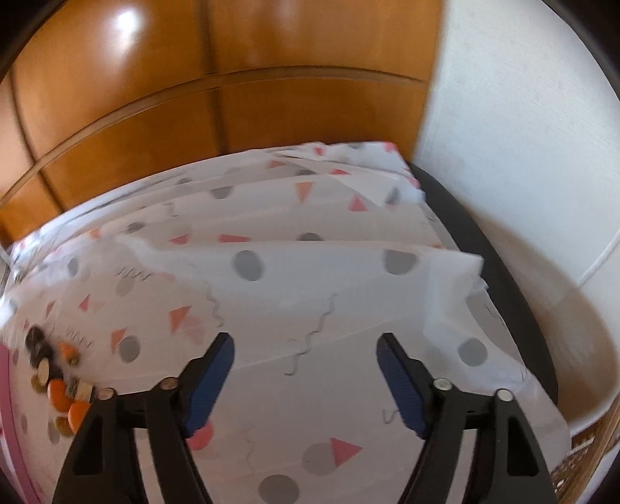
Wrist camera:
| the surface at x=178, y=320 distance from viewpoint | 20.6 centimetres |
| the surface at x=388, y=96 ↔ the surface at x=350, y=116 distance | 8.2 centimetres |
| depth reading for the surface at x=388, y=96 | 31.6 centimetres |
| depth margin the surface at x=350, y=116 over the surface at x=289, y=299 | 12.6 centimetres |
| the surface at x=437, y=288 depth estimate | 18.1 centimetres |
